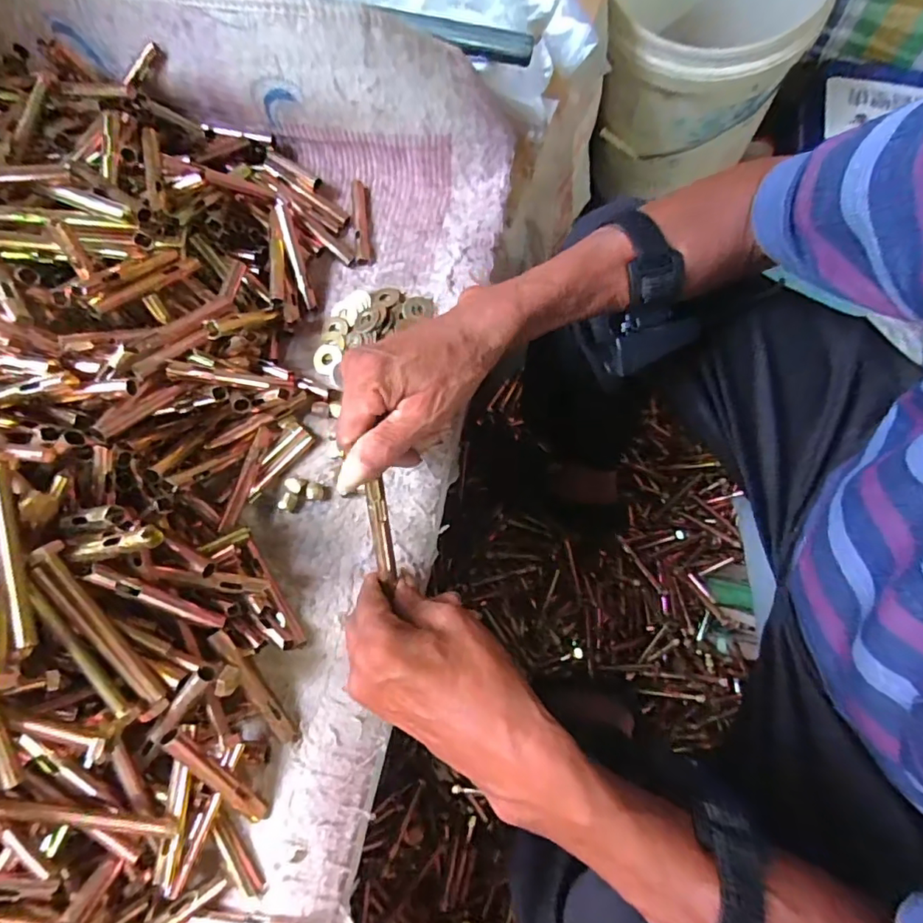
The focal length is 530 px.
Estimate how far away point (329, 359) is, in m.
0.426
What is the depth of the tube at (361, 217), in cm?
46.3
